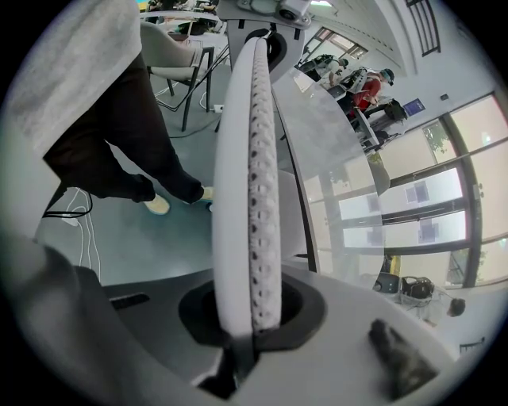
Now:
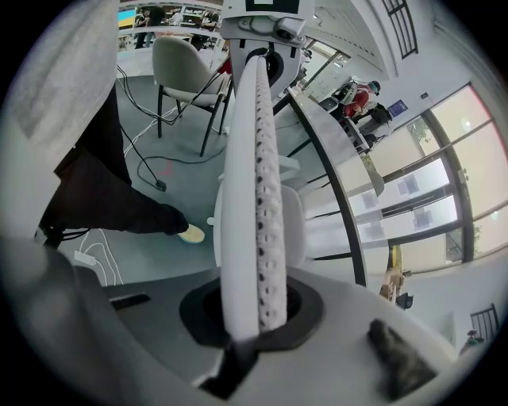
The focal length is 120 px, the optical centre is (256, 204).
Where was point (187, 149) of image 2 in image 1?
[169, 123]
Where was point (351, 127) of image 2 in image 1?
[361, 120]
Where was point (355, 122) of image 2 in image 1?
[367, 116]
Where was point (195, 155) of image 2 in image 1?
[176, 130]
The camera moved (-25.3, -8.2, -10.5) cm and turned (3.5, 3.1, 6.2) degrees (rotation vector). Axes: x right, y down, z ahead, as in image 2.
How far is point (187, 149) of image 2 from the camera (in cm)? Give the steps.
Match in image 1: (169, 123)
Lens distortion: too large to triangulate
Estimated depth ≈ 89.8 cm
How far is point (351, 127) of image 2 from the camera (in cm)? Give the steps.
Match in image 1: (361, 120)
Lens distortion: too large to triangulate
Estimated depth ≈ 174.5 cm
